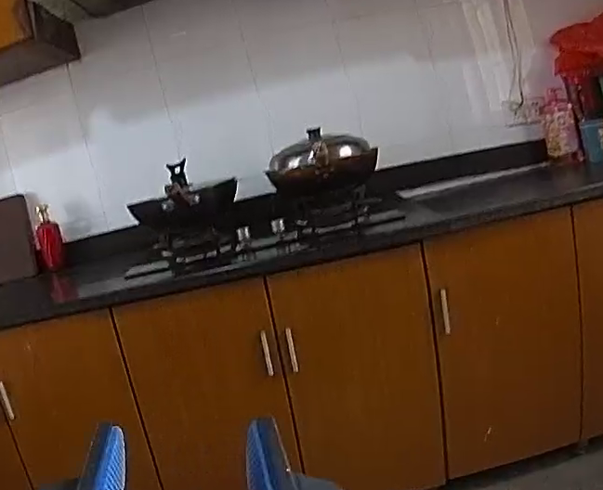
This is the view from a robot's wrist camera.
Q: Camera-to-point at (545,407) range? Reply in plain English.
A: It's about 1.41m away.
Q: What's the distance from my viewpoint to the point at (136,39)? Reply in plain English.
A: Estimated at 1.78m.
Q: From where this photo was taken, how far away is the point at (253,391)? Reply in plain English.
A: 1.37m from the camera.
Q: Distance of the point at (15,32) from the lens? Reply in plain English.
A: I'd say 1.40m.
Q: What is the distance between the point at (468,417) and the point at (253,391), measured point to point? Reply in plain English.
A: About 0.57m.
Q: what is distance between the point at (545,407) and the point at (91,338)
Reply in plain English.
A: 1.21m
Q: What's the distance from my viewpoint to the point at (40,21)? Reply in plain English.
A: 1.48m, roughly.
Q: Find the real distance, not the image one, between the point at (40,21) and the point at (136,39). Reply in plain English.
A: approx 0.37m
